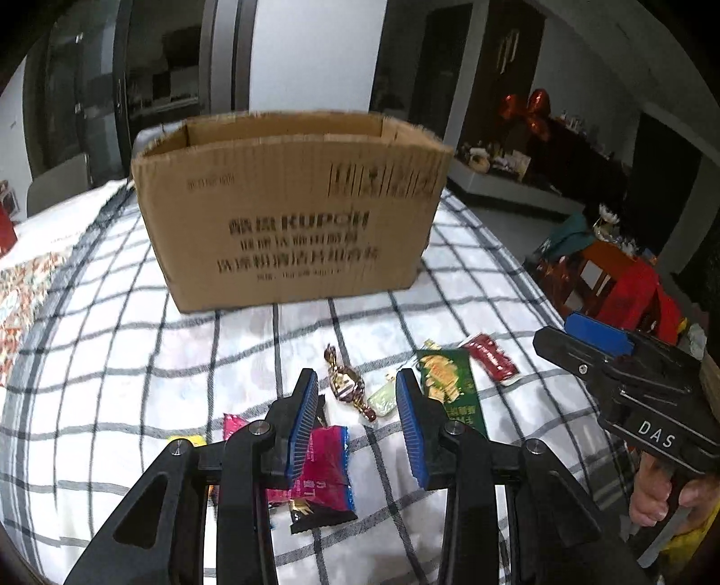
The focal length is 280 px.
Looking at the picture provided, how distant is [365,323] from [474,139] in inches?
100.80

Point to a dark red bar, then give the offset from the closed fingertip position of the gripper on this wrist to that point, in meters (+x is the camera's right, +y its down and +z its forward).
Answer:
[491, 358], offset (0.118, 0.011, 0.088)

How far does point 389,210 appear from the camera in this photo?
0.200m

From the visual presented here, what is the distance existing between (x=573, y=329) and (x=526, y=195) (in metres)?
2.665

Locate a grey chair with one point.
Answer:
[59, 185]

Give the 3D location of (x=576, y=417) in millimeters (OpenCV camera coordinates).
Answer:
(220, 111, 194)

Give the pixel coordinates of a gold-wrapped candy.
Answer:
[344, 383]

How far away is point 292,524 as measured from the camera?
0.407 ft

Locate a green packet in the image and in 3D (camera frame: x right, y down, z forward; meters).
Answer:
(446, 383), at (0.068, 0.058, 0.196)

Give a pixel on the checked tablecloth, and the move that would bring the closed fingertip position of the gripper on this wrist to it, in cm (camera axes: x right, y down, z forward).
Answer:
[135, 360], offset (-19.4, 1.3, 5.2)

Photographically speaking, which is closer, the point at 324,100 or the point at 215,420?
the point at 215,420

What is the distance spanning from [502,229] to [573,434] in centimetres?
221.1

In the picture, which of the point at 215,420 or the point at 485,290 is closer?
the point at 215,420

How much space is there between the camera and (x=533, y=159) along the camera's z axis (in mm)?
2055

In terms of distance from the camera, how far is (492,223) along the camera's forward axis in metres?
2.060

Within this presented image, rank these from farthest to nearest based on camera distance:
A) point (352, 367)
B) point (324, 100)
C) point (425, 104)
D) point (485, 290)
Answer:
1. point (425, 104)
2. point (324, 100)
3. point (485, 290)
4. point (352, 367)

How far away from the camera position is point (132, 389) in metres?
0.165

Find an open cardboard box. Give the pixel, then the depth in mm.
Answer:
(288, 216), 182 mm

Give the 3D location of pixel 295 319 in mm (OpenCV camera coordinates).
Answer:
(-54, 12, 241)

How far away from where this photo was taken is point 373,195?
0.187 metres

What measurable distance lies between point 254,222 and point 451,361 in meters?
0.183

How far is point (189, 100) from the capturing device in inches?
77.72

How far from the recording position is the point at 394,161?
0.169 meters
